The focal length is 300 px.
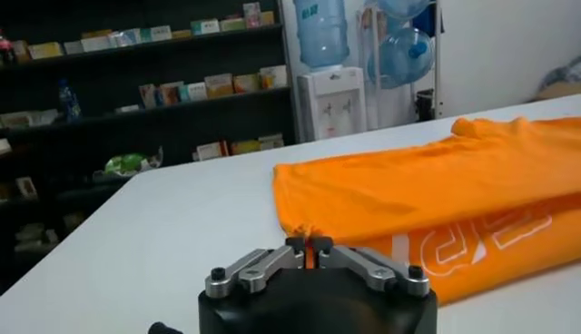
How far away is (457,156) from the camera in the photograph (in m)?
0.442

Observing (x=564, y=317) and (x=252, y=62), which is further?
(x=252, y=62)

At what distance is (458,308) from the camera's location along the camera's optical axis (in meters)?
0.201

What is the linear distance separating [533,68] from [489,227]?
2422 millimetres

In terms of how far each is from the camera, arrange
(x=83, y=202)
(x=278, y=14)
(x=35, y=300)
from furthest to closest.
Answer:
(x=83, y=202), (x=278, y=14), (x=35, y=300)

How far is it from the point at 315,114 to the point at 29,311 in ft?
4.606

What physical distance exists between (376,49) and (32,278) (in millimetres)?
1643

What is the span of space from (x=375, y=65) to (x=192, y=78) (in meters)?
1.045

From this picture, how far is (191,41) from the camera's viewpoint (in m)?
1.558

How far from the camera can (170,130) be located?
5.929ft

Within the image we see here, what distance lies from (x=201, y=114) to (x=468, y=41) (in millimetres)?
1778

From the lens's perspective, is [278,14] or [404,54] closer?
[404,54]

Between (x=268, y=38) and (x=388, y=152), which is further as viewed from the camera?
(x=268, y=38)

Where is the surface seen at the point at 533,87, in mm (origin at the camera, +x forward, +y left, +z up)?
(2086, -1698, 580)

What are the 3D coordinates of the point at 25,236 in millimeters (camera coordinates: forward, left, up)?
(1833, 1660, -414)

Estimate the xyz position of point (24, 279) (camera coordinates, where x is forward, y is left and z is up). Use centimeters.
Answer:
(31.3, 28.5, -11.6)

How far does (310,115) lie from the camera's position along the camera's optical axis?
1.589 meters

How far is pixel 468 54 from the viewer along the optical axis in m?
1.947

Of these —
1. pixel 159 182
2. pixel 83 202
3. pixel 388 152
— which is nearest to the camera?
pixel 388 152

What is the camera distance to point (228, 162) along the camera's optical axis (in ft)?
1.950

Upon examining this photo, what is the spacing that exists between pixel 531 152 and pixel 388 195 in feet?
0.772

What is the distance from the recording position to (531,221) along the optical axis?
272 mm

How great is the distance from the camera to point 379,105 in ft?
6.499
